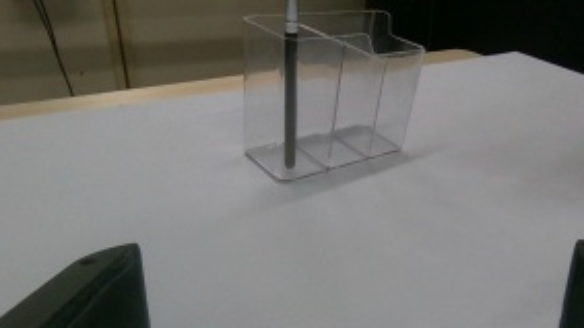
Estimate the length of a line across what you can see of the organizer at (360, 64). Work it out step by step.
Real size ≈ 13.2 cm
Opposite edges: (244, 95), (413, 95)
Size in the image = 413 − 244 = 169 px
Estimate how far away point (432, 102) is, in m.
0.49
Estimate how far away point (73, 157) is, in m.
0.33
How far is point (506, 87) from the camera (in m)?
0.55
